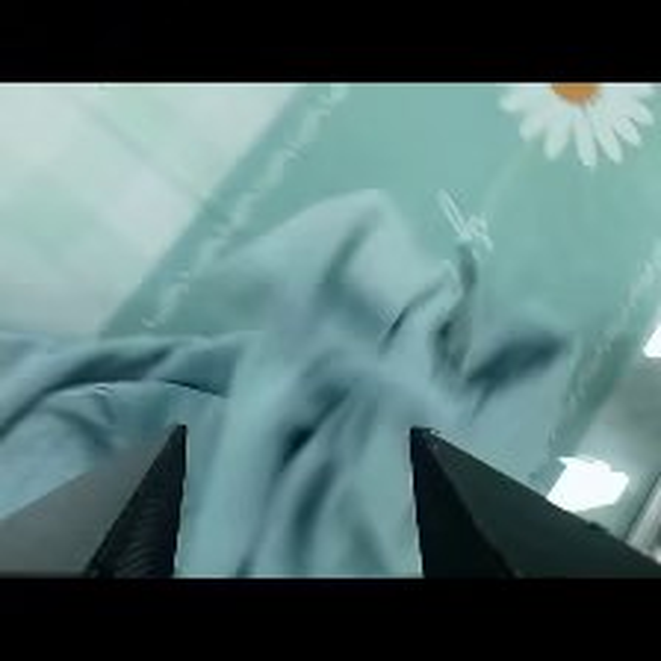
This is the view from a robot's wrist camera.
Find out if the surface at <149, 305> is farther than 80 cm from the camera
no

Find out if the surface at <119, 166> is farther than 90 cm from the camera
no

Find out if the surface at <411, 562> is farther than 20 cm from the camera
yes

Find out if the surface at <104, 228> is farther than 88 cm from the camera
no

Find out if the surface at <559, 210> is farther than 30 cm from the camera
yes

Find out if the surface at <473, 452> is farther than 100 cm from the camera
no

